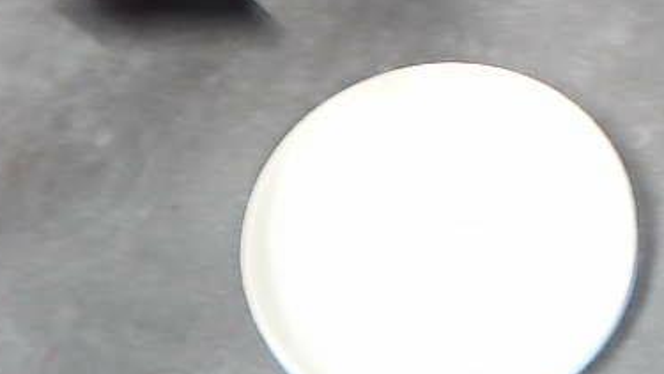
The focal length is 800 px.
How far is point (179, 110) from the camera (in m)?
0.51
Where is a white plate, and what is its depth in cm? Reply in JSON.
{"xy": [440, 222], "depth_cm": 44.9}
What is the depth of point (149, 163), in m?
0.49
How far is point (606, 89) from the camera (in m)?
0.48
